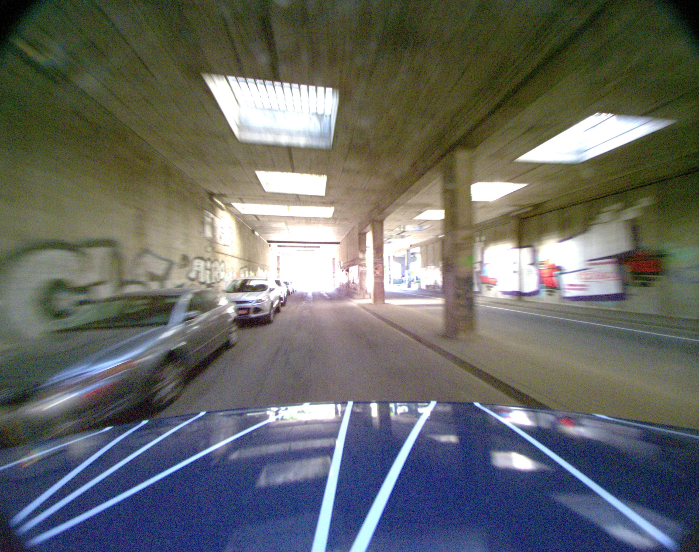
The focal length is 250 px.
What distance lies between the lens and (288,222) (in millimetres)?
14640

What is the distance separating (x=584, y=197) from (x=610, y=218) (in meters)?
1.26

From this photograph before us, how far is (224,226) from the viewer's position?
11862 millimetres

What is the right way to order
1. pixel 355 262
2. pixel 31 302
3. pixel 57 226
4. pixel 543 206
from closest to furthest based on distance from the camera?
pixel 31 302 → pixel 57 226 → pixel 543 206 → pixel 355 262

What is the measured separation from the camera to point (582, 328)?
776 centimetres

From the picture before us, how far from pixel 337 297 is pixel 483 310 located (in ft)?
34.0

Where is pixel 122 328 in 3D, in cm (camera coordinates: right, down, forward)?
(-379, 83, 407)

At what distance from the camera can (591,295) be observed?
10.2 metres

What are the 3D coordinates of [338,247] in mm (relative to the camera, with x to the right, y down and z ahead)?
(-1438, -3540, 27534)

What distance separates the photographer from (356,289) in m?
16.8

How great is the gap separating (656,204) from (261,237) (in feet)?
72.5

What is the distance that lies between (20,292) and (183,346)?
248 cm

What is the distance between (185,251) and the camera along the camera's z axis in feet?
26.5

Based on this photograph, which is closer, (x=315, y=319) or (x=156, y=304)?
(x=156, y=304)

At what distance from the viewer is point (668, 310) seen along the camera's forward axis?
8004 mm

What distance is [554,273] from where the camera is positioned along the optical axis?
38.7 ft

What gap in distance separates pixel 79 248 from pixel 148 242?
6.33 feet

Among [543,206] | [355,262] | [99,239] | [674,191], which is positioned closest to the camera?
[99,239]

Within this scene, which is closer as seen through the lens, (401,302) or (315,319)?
(315,319)

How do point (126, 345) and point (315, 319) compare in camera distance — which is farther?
point (315, 319)

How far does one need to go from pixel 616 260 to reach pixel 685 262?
1785 millimetres

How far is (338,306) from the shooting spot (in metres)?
13.5

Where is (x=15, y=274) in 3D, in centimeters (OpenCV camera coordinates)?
(-474, -6, 348)
